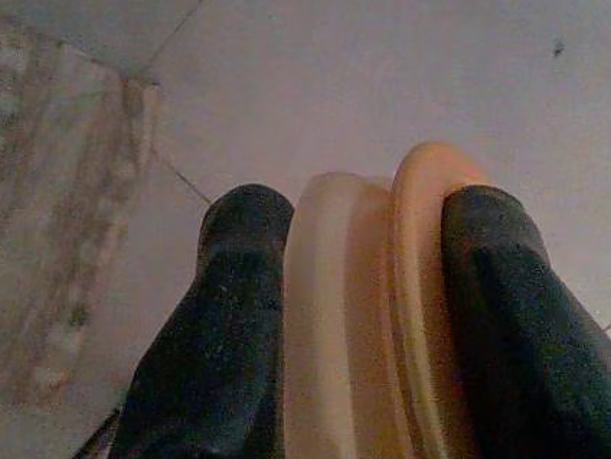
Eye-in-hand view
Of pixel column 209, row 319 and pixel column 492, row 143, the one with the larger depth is pixel column 492, row 143.
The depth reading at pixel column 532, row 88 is 597 mm.
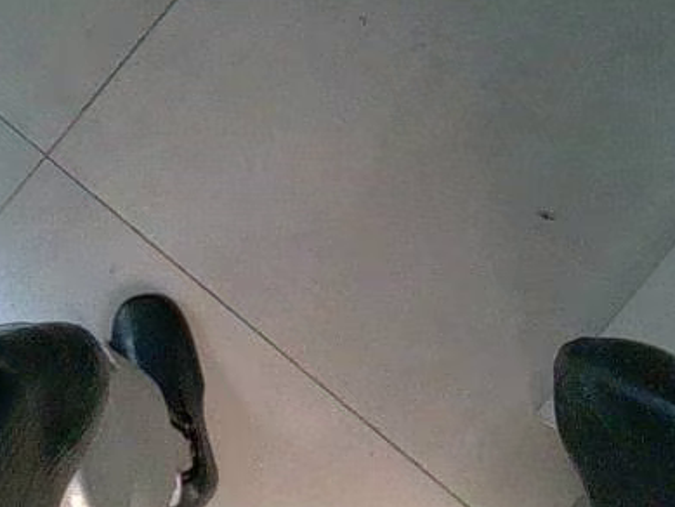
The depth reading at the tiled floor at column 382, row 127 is 626 mm.
